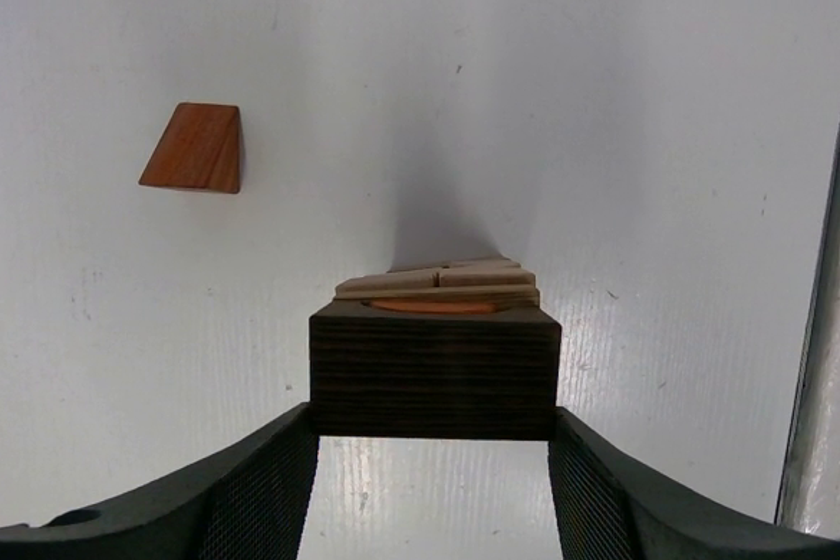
### Is it the reddish-brown wedge seen at x=194, y=148 or the dark brown block seen at x=434, y=375 that's closer to the gripper fingers?
dark brown block

